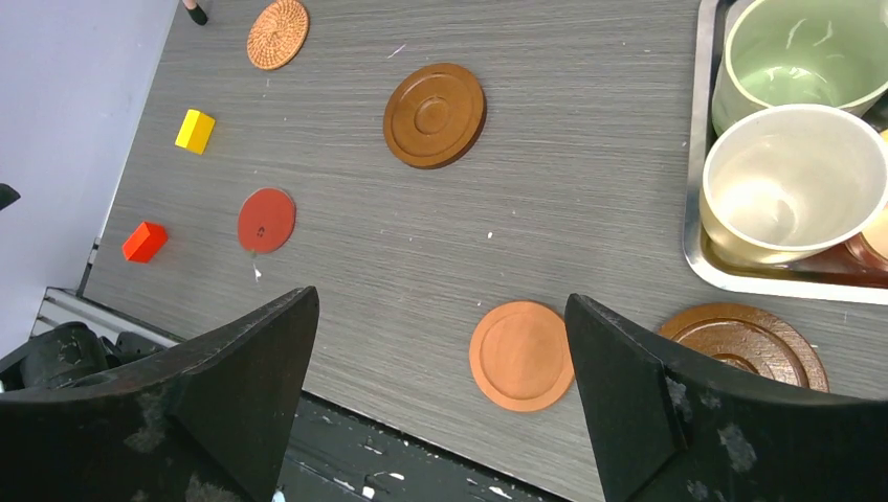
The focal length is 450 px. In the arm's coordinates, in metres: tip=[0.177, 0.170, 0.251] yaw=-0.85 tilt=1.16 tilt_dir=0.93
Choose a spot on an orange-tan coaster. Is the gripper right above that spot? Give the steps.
Orange-tan coaster: pixel (523, 355)
Where the gripper would land: (569, 336)
Error right in the image ≈ -0.038 m
Error up in the image ≈ -0.015 m
Image right, in the arm's axes = (cos(yaw), sin(yaw)) = (cos(-0.85), sin(-0.85)) = (0.660, -0.751)
Image up, in the arm's axes = (-sin(yaw), cos(yaw)) = (0.751, 0.660)
Move = error right * image right + error up * image up = -0.038 * (0.660, -0.751) + (-0.015) * (0.751, 0.660) = (-0.036, 0.019) m
New position = tip + move = (0.177, 0.170) + (-0.036, 0.019) = (0.141, 0.189) m
Distance to move = sqrt((-0.036)^2 + 0.019^2) = 0.041 m
Lined up (within 0.02 m)? 0.041 >= 0.02, so no
